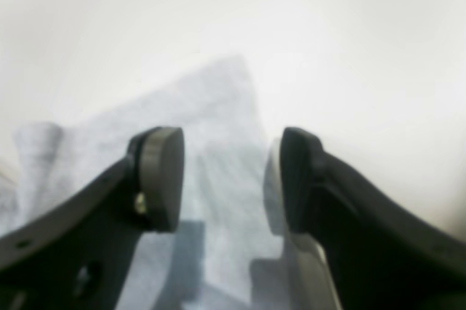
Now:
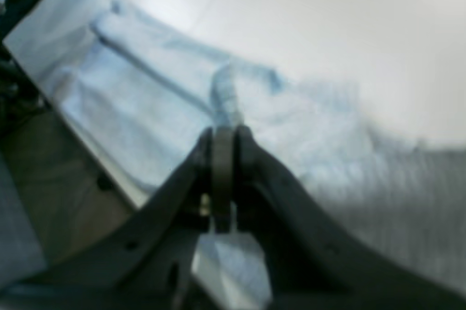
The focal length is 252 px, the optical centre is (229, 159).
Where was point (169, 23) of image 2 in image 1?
out of view
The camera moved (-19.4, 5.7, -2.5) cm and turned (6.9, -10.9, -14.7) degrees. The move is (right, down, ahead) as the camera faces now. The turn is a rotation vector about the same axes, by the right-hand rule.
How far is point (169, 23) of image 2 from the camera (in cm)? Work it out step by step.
Match in image 1: out of view, so can't triangulate
Depth by eye ≈ 33.1 cm
